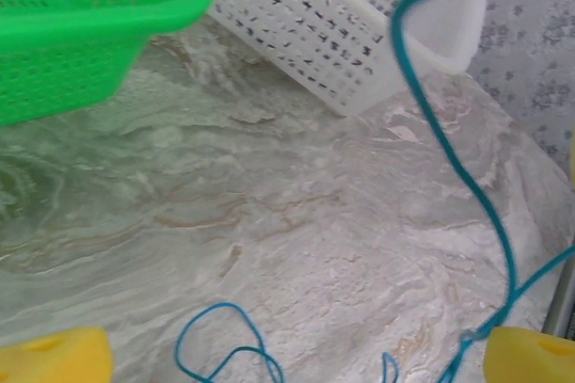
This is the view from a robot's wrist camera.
Q1. If this photo were flipped top to bottom, which half would the part of the green basket @ (57,44) appear in, right or left?
A1. left

Q2. To bring the green basket @ (57,44) to the middle of the view, should the viewport pan right or left?
A2. left

